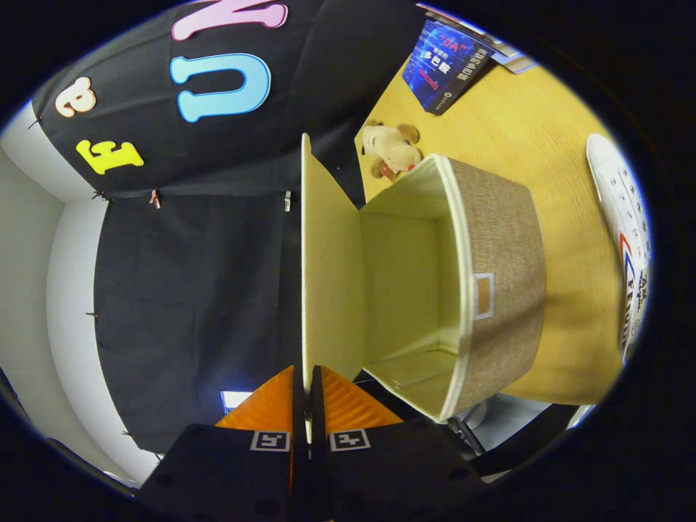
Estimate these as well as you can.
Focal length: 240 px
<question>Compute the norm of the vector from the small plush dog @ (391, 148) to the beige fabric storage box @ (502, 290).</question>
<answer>approximately 45.1 centimetres</answer>
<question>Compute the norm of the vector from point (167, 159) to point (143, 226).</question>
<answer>approximately 46.0 centimetres</answer>
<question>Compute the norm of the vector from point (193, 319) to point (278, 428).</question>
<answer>approximately 110.5 centimetres</answer>
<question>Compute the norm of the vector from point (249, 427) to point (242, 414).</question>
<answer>approximately 1.2 centimetres</answer>
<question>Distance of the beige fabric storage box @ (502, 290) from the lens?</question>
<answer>approximately 18.5 centimetres</answer>
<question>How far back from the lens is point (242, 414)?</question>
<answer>approximately 7.4 centimetres</answer>
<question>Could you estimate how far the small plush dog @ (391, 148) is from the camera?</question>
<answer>approximately 49.5 centimetres</answer>
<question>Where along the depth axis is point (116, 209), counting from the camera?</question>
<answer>approximately 86.5 centimetres</answer>
